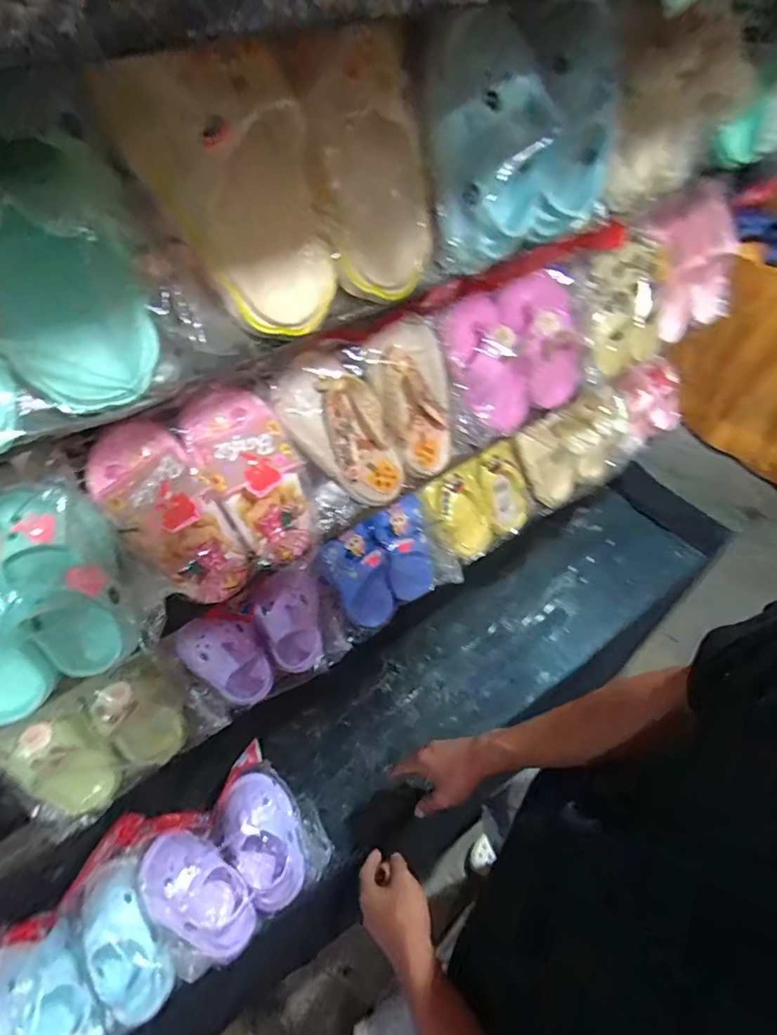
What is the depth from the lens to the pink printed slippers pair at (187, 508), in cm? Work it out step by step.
Opposite edges: (134, 417), (235, 595)
True size across the view ≈ 19.1 cm
Apparent size = sqrt((235 - 134)^2 + (595 - 417)^2) = 205 px
Focal length ≈ 500 px
Distance from the camera = focal length * true size / apparent size = 500 * 19.1 / 205 = 46.6 cm
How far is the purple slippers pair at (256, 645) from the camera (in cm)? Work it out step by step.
Opposite edges: (178, 659), (317, 578)
True size across the view ≈ 20.4 cm
Apparent size = sqrt((317 - 178)^2 + (659 - 578)^2) = 161 px
Distance from the camera = focal length * true size / apparent size = 500 * 20.4 / 161 = 63.4 cm
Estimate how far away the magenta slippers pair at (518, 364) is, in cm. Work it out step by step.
Opposite edges: (474, 294), (514, 432)
True size across the view ≈ 17.4 cm
Apparent size = sqrt((514 - 474)^2 + (432 - 294)^2) = 144 px
Distance from the camera = focal length * true size / apparent size = 500 * 17.4 / 144 = 60.4 cm
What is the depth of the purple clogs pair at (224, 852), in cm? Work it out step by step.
Opposite edges: (169, 942), (311, 805)
True size across the view ≈ 25.9 cm
Apparent size = sqrt((311 - 169)^2 + (942 - 805)^2) = 197 px
Distance from the camera = focal length * true size / apparent size = 500 * 25.9 / 197 = 65.7 cm
